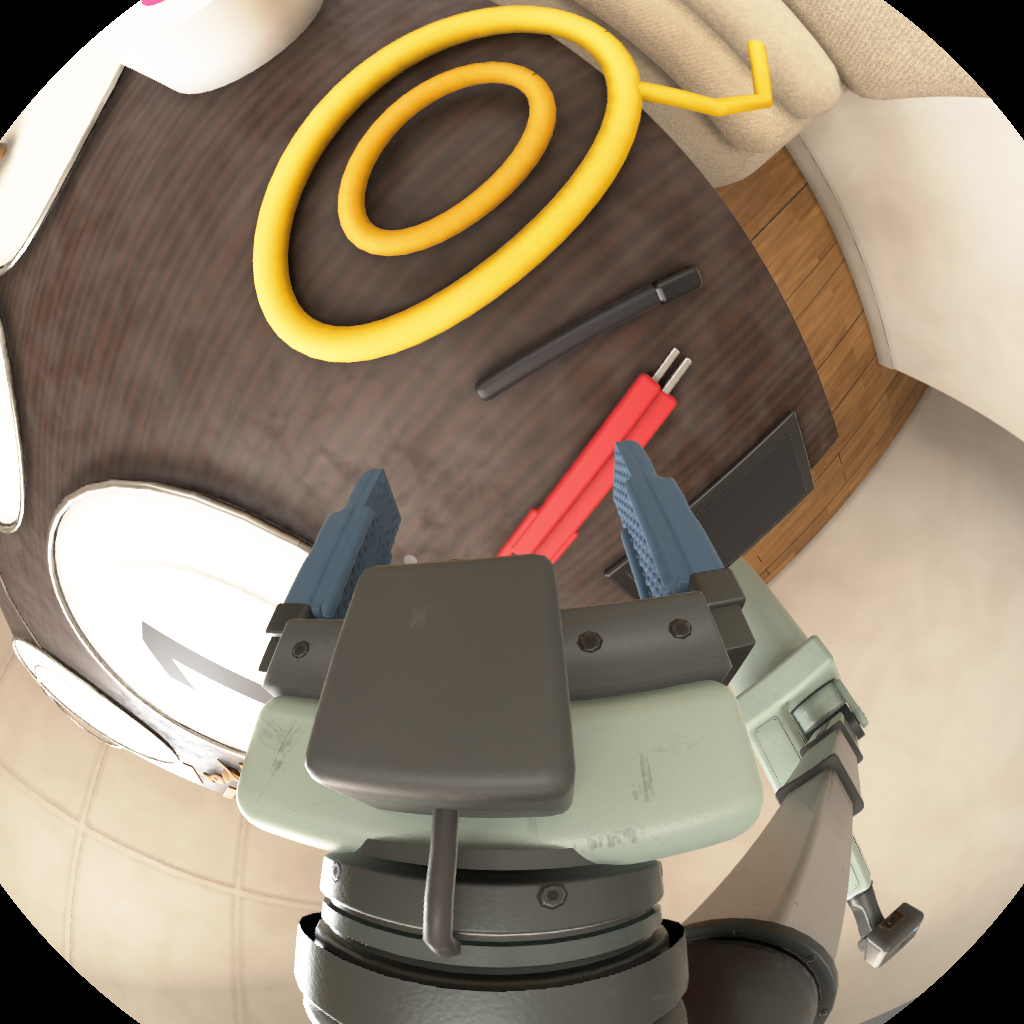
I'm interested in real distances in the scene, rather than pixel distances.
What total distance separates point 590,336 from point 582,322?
0.012 metres

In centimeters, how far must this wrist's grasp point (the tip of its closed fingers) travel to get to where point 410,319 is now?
14.2

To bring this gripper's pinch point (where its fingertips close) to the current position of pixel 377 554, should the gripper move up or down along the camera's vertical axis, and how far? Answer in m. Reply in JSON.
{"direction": "down", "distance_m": 0.029}

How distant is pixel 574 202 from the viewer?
0.189 m

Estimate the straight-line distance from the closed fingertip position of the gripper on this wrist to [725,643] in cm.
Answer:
10.9

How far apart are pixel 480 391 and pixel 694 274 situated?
0.191 m

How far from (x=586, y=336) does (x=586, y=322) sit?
0.41 inches

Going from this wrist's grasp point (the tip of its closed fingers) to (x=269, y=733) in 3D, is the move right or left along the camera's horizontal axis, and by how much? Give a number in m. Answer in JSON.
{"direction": "left", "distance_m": 0.041}

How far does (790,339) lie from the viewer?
0.924 feet

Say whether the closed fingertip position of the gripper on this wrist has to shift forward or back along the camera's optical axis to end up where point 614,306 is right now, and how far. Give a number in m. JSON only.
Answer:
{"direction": "forward", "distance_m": 0.086}

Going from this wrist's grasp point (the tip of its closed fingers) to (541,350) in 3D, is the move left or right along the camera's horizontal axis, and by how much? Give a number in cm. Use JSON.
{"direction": "right", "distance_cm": 2.6}

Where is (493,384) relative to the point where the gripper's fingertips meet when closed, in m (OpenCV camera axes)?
(-0.008, -0.079, 0.105)

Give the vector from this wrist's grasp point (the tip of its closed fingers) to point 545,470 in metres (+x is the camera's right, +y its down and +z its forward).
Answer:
(0.033, -0.023, 0.167)

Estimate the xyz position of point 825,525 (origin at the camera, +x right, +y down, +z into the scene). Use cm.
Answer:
(179.0, 7.7, 166.4)

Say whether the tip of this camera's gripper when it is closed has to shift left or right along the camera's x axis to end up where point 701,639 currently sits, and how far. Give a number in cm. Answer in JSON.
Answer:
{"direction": "right", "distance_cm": 4.0}

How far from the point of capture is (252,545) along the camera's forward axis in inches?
12.03

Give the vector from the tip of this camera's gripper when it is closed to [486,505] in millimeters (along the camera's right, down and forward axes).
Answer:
(-18, 7, 177)

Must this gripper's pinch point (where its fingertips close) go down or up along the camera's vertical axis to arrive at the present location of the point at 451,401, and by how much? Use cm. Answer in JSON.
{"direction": "up", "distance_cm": 7.1}

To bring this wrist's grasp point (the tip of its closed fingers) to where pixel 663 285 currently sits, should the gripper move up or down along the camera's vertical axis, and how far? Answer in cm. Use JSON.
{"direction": "up", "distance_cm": 15.5}

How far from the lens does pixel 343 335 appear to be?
0.218 metres
